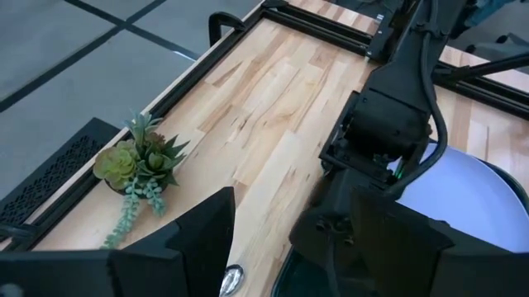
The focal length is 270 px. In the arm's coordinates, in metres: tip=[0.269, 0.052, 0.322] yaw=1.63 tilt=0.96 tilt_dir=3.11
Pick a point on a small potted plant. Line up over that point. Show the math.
Small potted plant: pixel (135, 164)
Spot straight below the gripper: (247, 295)
Gap right in the picture ≈ -0.177 m
Gap up in the picture ≈ 0.162 m
Picture right, in the arm's axes = (cos(yaw), sin(yaw)) = (cos(1.63), sin(1.63)) = (-0.059, 0.998)
Picture up, in the arm's axes = (-sin(yaw), cos(yaw)) = (-0.998, -0.059)
Move = gap right × picture right + gap up × picture up = -0.177 × (-0.059, 0.998) + 0.162 × (-0.998, -0.059) = (-0.151, -0.186) m
Target = tip + move = (0.269, 0.052) + (-0.151, -0.186) = (0.118, -0.134) m
Distance to move = √((-0.151)² + (-0.186)²) = 0.240 m
Lined up to begin with (within 0.02 m)? 0.240 ≥ 0.02, so no
